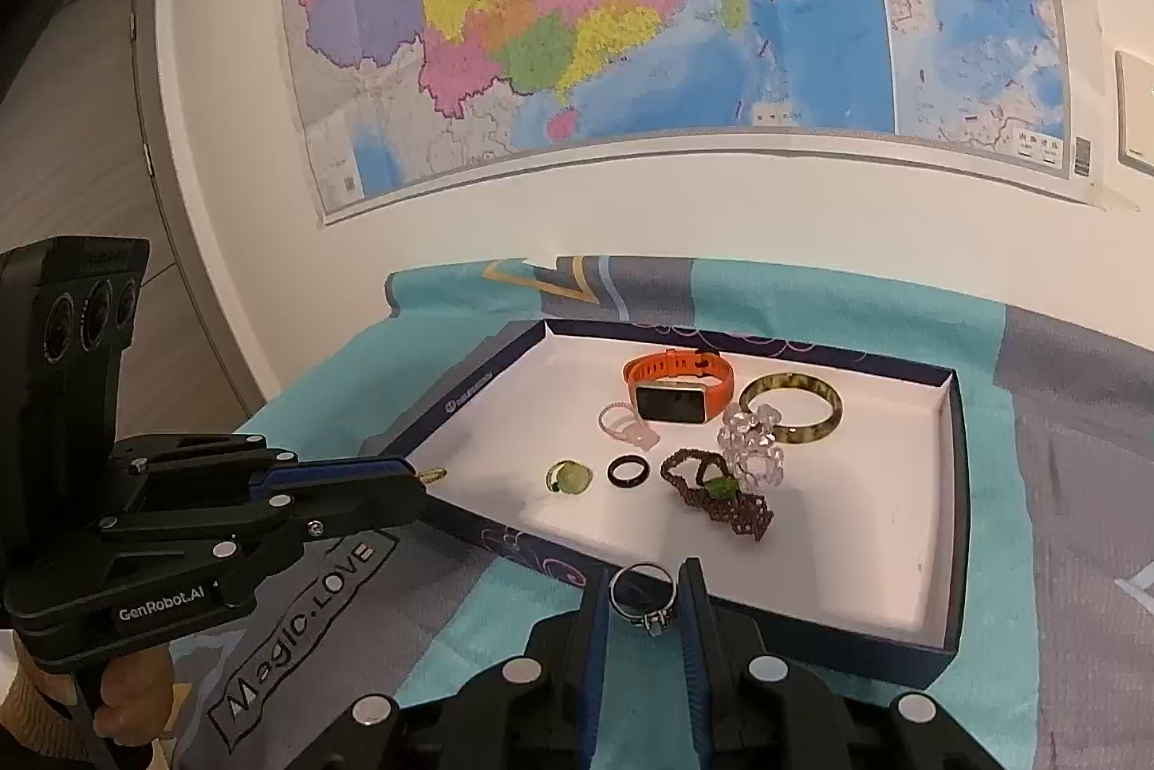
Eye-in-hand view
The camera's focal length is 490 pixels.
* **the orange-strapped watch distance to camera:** 28.1 centimeters
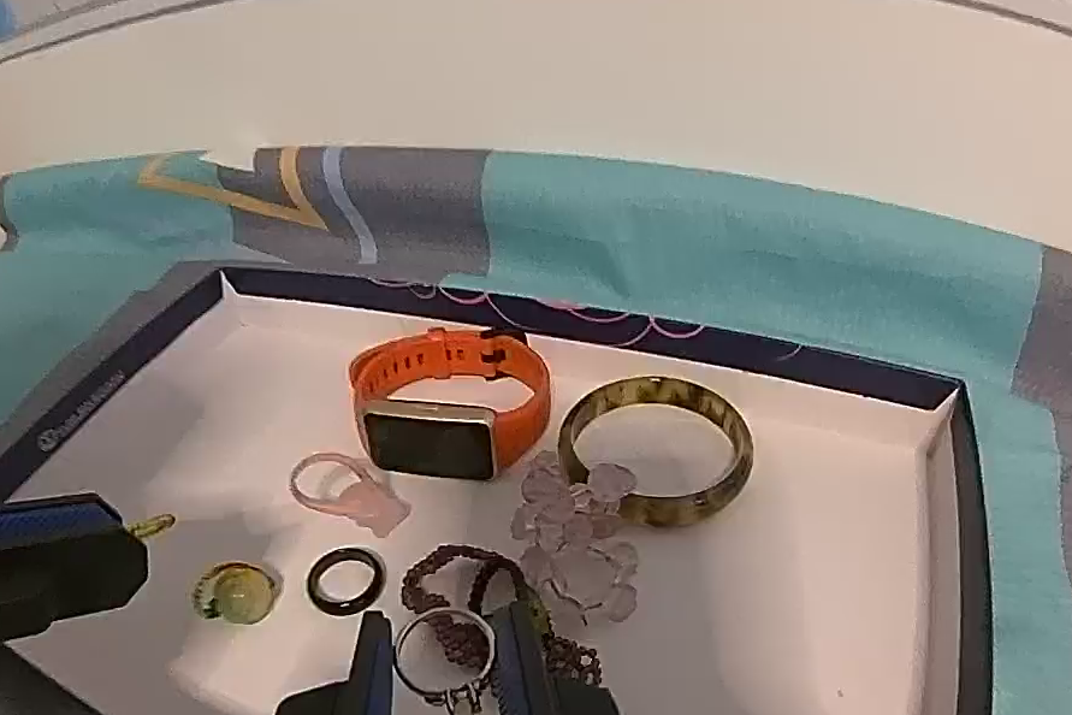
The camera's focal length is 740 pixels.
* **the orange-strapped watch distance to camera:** 22.7 centimeters
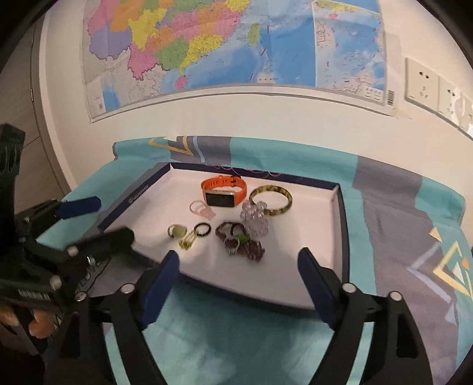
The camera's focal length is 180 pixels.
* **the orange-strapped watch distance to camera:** 24.6 centimeters
